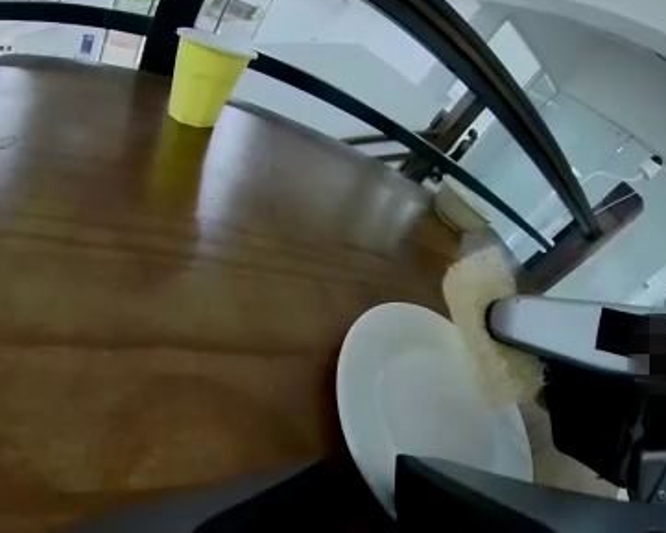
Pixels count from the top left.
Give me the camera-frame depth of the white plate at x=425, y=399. 14 cm, roughly.
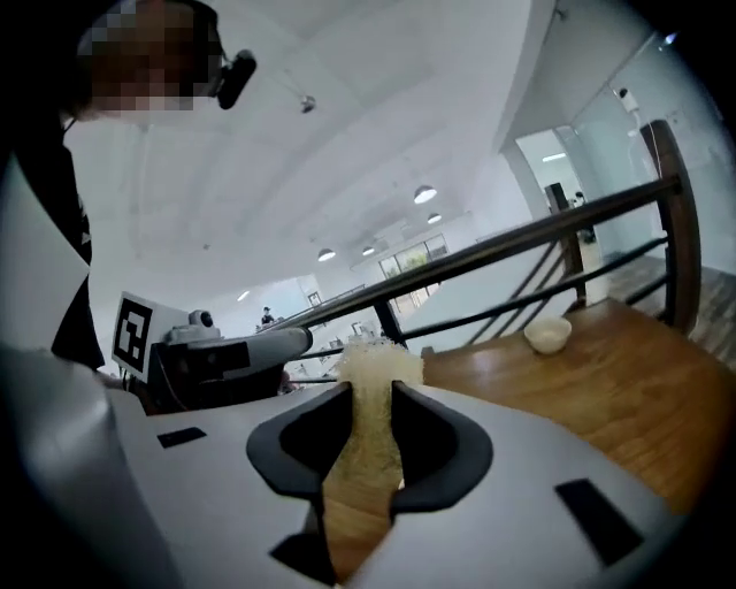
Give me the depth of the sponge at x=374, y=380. 10 cm, roughly.
